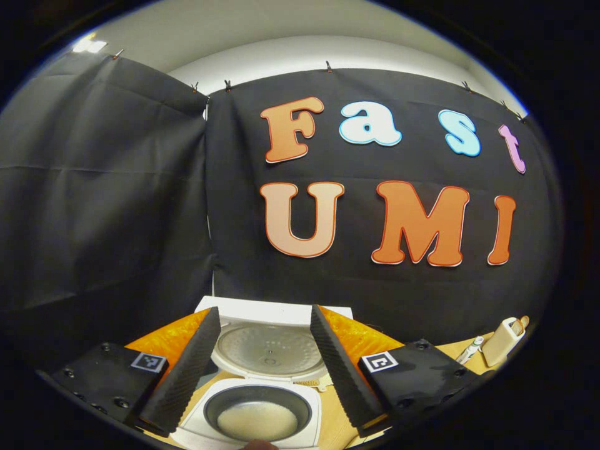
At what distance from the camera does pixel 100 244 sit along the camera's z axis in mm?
357

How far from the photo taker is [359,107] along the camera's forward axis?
639mm

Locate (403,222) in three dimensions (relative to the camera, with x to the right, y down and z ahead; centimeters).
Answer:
(35.0, -1.1, 60.8)

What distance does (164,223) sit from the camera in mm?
629

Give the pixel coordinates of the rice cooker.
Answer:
[257, 387]

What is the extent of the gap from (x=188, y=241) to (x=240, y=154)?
0.514 metres

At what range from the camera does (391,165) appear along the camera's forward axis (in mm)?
614

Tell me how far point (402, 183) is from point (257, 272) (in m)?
0.705

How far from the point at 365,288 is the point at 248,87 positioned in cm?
120.3

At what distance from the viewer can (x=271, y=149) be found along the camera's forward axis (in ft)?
2.566

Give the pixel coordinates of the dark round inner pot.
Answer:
[257,412]

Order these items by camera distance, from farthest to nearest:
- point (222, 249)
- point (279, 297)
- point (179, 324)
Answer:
point (222, 249) > point (279, 297) > point (179, 324)

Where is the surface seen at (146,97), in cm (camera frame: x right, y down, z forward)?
(-57.7, -60.4, 46.3)

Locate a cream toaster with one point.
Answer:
(502, 340)

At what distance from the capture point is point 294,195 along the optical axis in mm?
752

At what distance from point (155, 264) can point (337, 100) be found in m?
1.028

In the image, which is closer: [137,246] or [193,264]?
[137,246]

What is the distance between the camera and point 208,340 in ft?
0.337

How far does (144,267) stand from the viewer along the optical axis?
1.722ft

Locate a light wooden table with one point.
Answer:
(339, 425)
